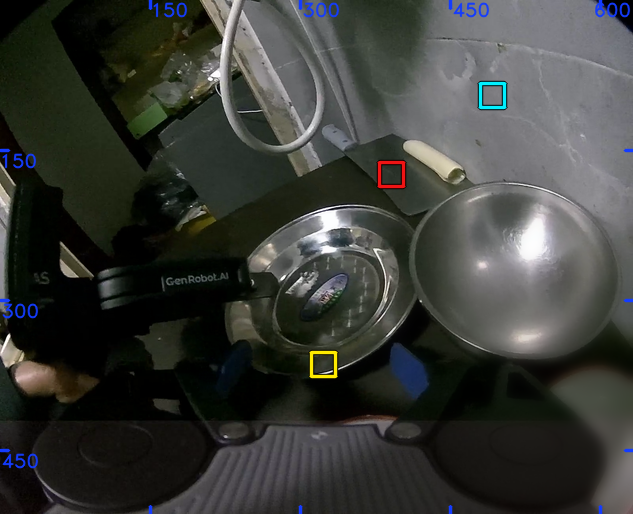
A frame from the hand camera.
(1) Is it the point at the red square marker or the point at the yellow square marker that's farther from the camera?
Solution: point at the red square marker
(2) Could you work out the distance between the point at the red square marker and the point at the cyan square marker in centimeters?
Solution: 15.3
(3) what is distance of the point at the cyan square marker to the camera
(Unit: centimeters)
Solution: 15.0
